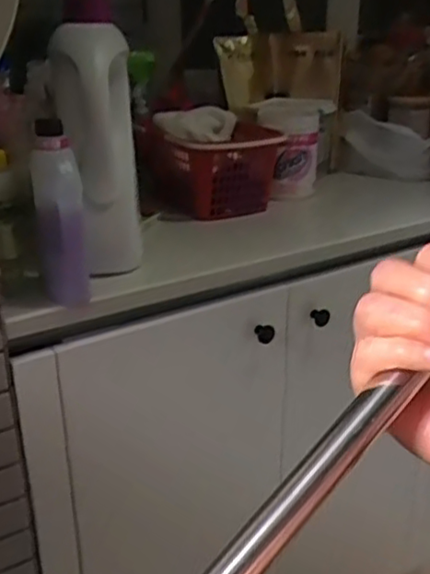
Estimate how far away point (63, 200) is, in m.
0.69
